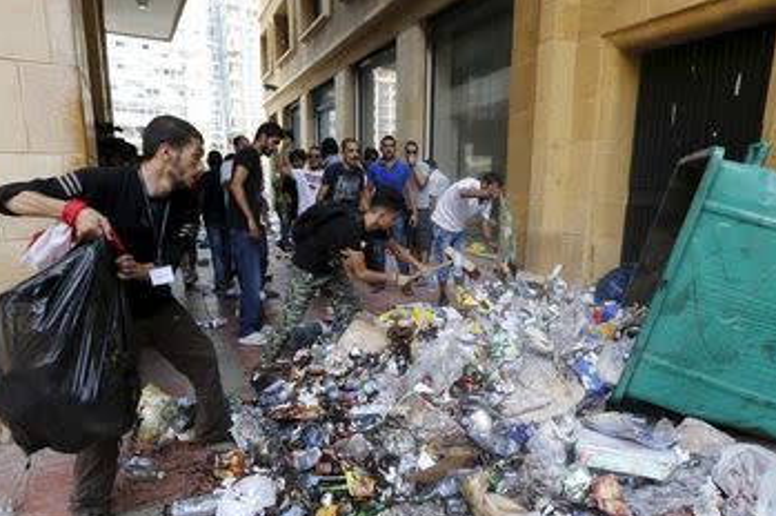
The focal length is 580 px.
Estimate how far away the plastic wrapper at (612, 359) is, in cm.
372.1
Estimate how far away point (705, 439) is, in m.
2.887
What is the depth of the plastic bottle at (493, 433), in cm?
286.1
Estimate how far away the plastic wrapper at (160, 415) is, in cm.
309.2
